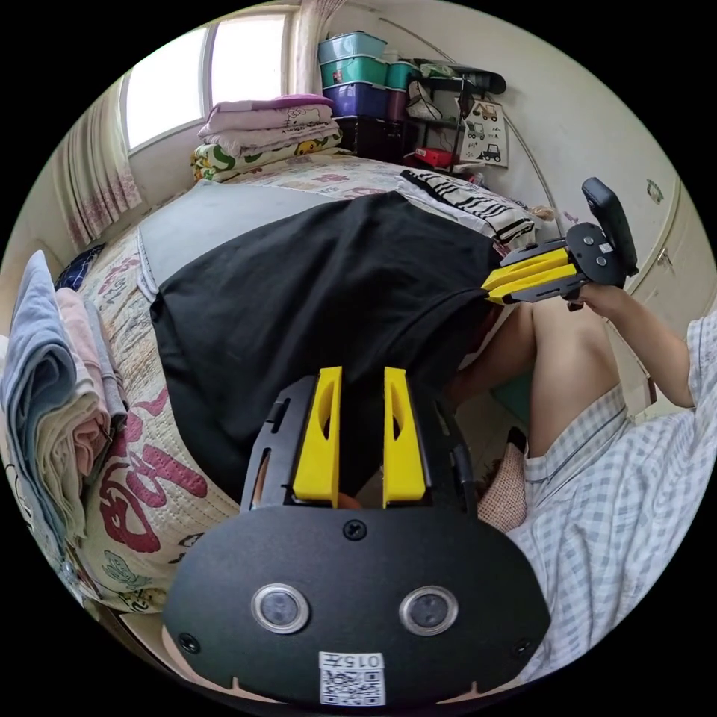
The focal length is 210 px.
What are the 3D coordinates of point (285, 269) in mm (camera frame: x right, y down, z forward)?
(-105, -134, 267)

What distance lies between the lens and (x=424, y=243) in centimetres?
33.2

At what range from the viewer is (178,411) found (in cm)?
15.8

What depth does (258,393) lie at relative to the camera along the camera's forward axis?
0.181 metres

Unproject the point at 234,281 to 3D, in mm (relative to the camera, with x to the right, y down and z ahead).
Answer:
(-179, -120, 255)

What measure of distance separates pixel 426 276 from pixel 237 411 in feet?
0.951

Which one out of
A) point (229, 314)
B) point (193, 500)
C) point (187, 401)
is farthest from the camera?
point (229, 314)

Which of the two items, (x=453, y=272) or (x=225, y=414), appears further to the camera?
(x=453, y=272)

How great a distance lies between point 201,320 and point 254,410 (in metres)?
0.154

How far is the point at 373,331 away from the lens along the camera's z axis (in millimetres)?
225

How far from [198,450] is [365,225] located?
0.428 m

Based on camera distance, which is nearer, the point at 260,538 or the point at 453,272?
the point at 260,538

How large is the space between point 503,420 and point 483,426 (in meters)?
0.103

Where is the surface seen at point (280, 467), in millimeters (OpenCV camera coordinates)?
(-28, 36, 66)

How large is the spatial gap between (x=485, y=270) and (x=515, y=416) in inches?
25.63

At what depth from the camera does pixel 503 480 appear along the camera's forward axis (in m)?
0.278

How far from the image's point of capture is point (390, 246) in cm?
31.2

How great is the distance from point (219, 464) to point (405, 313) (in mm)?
247

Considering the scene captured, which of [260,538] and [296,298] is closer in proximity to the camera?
[260,538]

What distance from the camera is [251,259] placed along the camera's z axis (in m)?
0.268

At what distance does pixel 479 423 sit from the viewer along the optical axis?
2.149 feet

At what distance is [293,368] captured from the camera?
196mm

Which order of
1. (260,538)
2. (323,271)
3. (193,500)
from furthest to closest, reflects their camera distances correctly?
1. (323,271)
2. (193,500)
3. (260,538)
